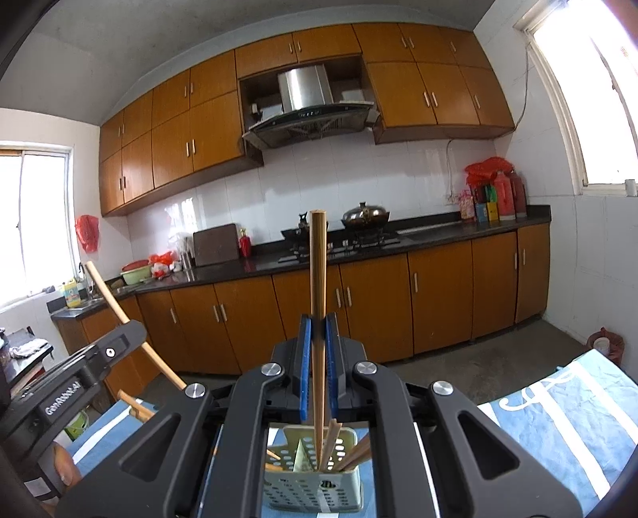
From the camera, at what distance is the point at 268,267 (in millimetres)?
1416

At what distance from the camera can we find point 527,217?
127.9cm

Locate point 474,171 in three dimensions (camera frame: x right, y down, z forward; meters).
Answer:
(1.225, -0.694, 1.575)

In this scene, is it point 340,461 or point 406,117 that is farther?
point 406,117

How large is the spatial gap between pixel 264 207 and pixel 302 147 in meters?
0.564

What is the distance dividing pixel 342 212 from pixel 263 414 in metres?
1.829

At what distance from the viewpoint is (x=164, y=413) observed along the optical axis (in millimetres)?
52

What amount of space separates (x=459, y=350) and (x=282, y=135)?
6.250ft

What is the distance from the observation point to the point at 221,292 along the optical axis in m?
1.411

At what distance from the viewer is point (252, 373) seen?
0.075 metres

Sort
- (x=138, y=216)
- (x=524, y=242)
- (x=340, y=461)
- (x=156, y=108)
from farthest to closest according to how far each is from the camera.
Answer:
1. (x=138, y=216)
2. (x=156, y=108)
3. (x=524, y=242)
4. (x=340, y=461)

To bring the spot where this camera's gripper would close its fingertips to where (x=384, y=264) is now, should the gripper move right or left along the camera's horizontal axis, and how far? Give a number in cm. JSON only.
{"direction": "right", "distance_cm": 35.8}

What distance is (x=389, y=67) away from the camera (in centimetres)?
126.8

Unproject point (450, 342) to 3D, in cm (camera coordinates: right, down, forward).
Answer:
(85.0, 54.1, 136.2)

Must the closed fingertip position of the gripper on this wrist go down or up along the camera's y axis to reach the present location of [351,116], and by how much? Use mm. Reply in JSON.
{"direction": "up", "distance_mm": 960}

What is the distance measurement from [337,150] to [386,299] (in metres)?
1.168

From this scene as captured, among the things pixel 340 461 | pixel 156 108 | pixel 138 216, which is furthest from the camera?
pixel 138 216

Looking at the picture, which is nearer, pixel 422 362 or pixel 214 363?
pixel 422 362

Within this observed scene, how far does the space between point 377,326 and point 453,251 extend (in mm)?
619

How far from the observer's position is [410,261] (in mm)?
1292

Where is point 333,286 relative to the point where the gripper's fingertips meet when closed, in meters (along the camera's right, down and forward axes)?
(0.077, 0.113, 1.223)

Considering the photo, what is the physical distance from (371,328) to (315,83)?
1657 mm

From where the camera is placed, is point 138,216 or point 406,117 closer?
point 406,117

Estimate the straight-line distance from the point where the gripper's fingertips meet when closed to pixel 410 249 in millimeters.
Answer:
1260

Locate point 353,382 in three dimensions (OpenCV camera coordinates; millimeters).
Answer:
(12, 42, 76)

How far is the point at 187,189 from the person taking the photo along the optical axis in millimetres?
1875

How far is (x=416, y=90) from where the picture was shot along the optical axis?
4.216ft
